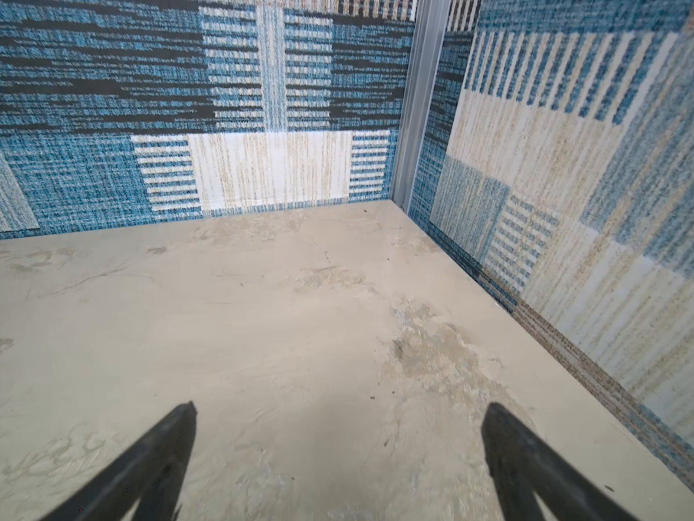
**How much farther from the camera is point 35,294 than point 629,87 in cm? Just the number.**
4.3

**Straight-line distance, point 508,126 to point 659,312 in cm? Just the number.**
22.7

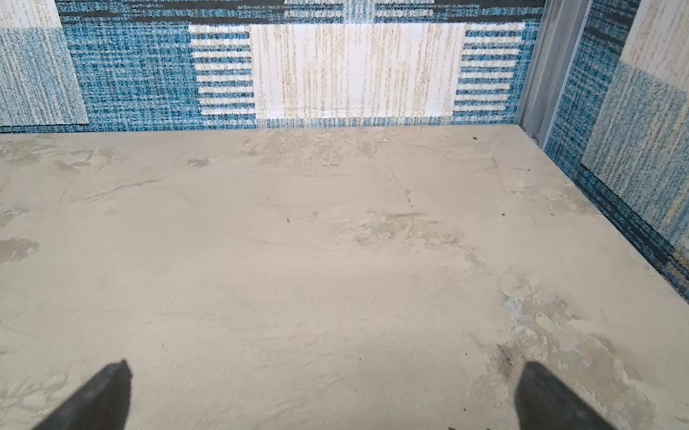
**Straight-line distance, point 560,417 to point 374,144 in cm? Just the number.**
37.1

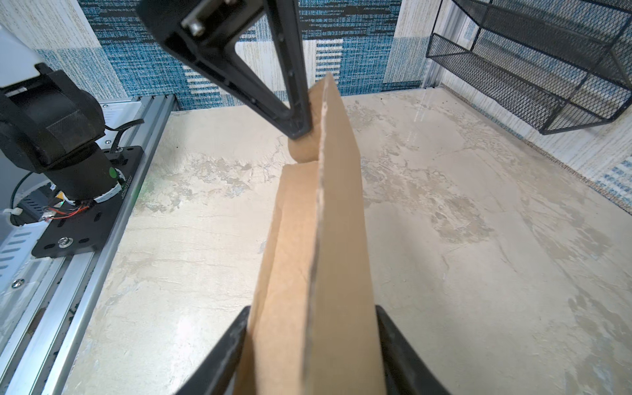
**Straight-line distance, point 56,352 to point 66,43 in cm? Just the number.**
55.3

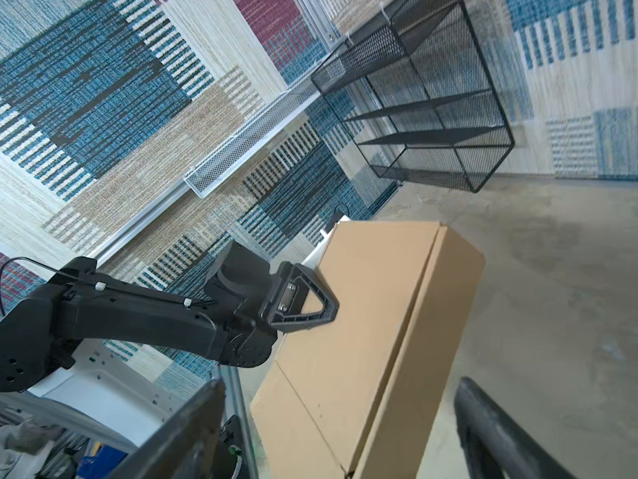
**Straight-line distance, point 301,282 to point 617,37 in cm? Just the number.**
49.3

